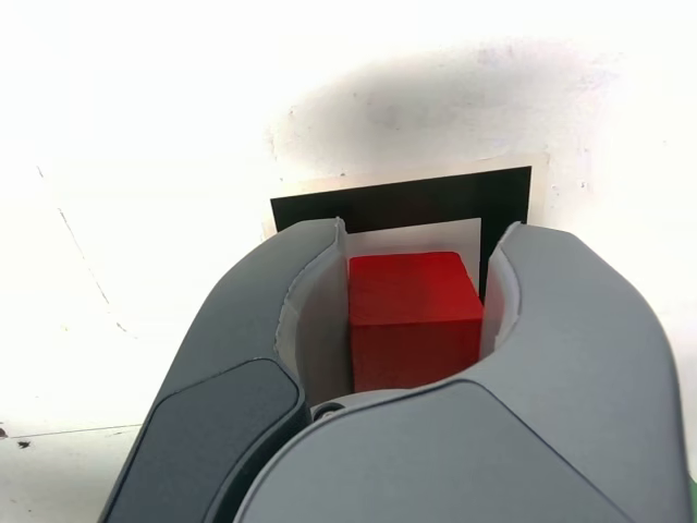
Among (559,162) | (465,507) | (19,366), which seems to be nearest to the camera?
(465,507)

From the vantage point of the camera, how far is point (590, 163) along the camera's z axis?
6.11 inches

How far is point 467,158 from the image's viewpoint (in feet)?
0.504

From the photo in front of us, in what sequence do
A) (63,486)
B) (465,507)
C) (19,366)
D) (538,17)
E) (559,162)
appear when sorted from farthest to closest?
(63,486)
(19,366)
(559,162)
(538,17)
(465,507)

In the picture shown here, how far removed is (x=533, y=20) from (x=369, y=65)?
53mm

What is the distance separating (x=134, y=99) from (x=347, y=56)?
0.238 ft

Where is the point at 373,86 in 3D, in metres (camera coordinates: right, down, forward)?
(0.009, -0.058, 0.141)

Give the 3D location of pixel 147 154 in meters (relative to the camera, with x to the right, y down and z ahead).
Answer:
(-0.070, -0.038, 0.150)

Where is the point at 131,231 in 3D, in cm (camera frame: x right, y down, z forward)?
(-8.3, -1.2, 16.4)

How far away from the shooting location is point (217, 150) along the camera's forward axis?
15.0 cm

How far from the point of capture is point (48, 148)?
14.8cm

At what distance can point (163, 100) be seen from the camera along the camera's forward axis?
142 mm

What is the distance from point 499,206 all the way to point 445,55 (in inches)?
2.31

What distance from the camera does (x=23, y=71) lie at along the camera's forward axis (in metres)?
0.136

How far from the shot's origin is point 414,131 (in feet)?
0.487

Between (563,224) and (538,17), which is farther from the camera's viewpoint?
(563,224)

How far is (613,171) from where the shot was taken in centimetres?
15.7

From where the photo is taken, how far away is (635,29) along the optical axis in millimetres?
135

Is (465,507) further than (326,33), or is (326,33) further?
(326,33)

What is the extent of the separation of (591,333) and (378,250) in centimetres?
10.6

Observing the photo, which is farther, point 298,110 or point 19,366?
point 19,366

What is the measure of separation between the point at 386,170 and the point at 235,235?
0.207 ft

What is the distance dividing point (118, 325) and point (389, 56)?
0.510ft
